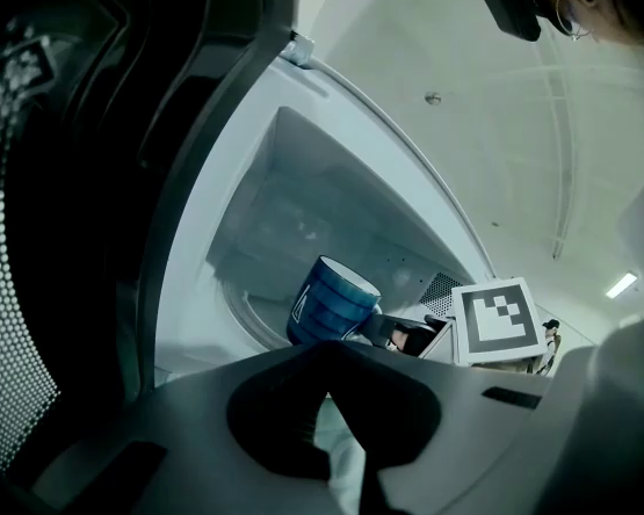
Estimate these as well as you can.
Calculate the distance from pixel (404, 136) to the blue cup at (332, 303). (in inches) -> 5.2in
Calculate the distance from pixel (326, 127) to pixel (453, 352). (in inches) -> 6.7in
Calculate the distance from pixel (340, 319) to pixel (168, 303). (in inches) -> 5.1in
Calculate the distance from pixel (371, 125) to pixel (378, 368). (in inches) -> 4.9in
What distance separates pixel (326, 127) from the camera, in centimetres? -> 7.9cm
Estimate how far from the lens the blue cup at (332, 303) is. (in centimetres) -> 14.5cm
